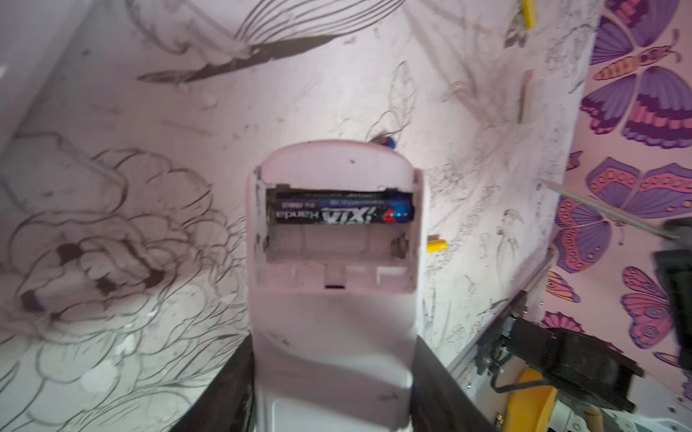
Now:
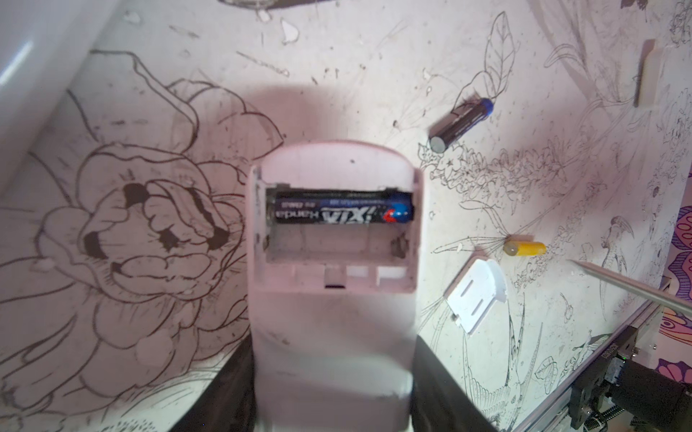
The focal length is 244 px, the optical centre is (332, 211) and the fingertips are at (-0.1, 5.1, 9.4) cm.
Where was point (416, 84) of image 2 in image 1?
[330, 128]
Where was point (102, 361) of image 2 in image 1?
[48, 397]
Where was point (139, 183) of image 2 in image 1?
[72, 242]
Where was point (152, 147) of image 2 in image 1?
[83, 211]
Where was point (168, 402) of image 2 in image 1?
[117, 418]
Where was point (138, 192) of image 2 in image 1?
[72, 250]
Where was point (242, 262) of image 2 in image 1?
[178, 293]
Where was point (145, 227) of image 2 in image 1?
[81, 278]
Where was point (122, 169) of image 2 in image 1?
[53, 233]
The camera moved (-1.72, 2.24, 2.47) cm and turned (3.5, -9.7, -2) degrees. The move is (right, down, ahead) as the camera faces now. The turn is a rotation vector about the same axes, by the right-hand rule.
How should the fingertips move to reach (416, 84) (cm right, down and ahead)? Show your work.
Same point in image 1: (330, 128)
Lens distortion: small
Corrected for the turn = (330, 128) rotated by (-3.5, 9.7, 2) degrees = (374, 144)
Disparity in y = 144 - 84 = 60 px
Pixels from centre = 144 - 211 = -67 px
Depth = (focal length * move down - pixels from centre * move ahead) / disparity = (244 * 2.24 - (-67) * 2.47) / 60 = (546.56 - (-165.49)) / 60 = 712.05 / 60 = 11.9 cm
Right of the camera ≈ 4.1 cm
Down from the camera ≈ -5.8 cm
Offset = (right, down, depth) - fingertips = (4.1, -5.8, 11.9) - (-0.1, 5.1, 9.4) = (4.2, -10.9, 2.5) cm
If I closed now, would that point be between the fingertips? no
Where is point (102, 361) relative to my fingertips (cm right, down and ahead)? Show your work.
Same point in image 1: (48, 397)
Lens distortion: small, but non-square pixels can throw off triangulation
Estimated depth ≈ 8.2 cm
Right of the camera ≈ -7.8 cm
Down from the camera ≈ 4.8 cm
Offset = (right, down, depth) - fingertips = (-7.8, 4.8, 8.2) - (-0.1, 5.1, 9.4) = (-7.7, -0.3, -1.2) cm
If I closed now, would that point be between the fingertips? no
